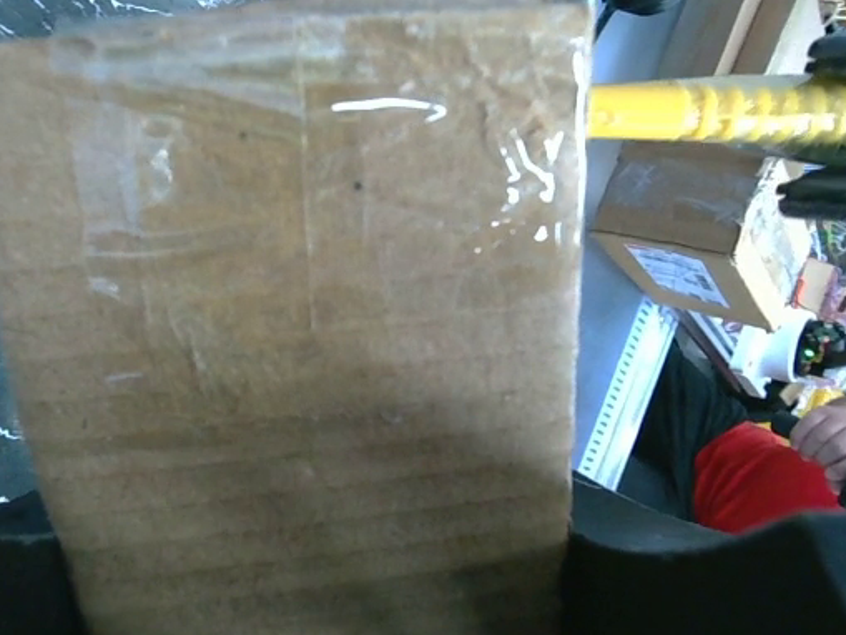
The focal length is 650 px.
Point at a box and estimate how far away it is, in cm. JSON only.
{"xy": [276, 230], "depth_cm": 6.5}
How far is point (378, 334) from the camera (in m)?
0.07
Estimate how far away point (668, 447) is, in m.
1.03
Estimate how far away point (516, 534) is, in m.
0.07
